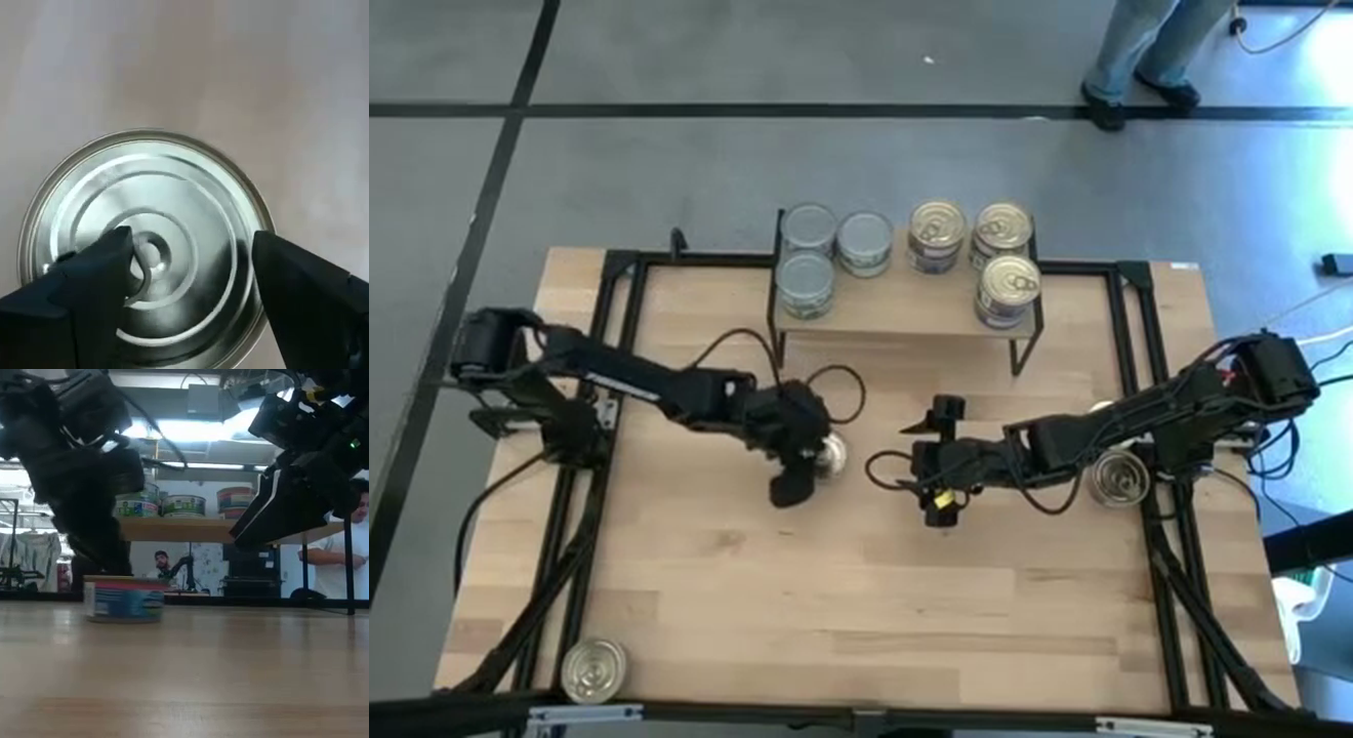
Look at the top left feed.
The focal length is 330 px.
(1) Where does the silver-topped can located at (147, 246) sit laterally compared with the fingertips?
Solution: 1.4 cm left.
